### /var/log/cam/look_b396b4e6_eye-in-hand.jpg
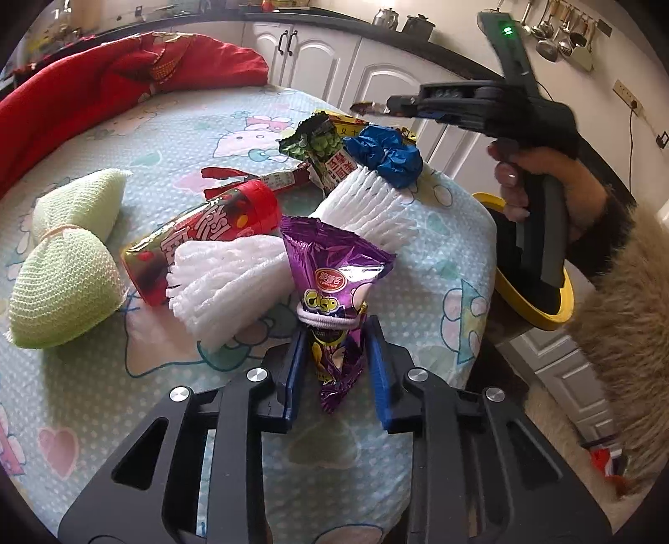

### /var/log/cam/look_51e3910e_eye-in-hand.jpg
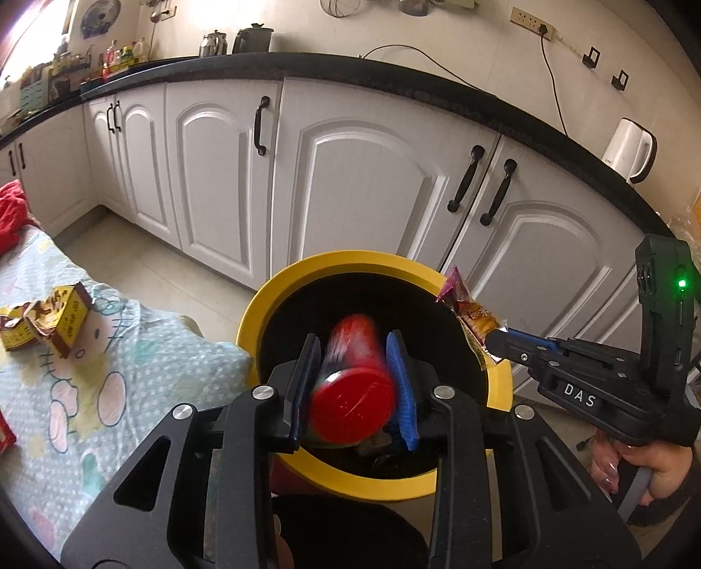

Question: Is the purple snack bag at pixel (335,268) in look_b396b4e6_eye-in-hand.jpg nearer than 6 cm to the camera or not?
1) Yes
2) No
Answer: 2

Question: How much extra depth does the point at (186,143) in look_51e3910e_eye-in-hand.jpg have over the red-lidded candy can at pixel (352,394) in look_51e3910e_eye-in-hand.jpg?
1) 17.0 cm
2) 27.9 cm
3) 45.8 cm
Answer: 3

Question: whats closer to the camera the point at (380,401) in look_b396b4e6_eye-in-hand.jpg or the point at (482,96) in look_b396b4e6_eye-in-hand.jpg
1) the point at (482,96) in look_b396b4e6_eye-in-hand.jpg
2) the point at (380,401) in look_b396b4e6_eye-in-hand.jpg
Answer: 2

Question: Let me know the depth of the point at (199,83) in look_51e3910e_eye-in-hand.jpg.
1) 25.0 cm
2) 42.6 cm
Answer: 2

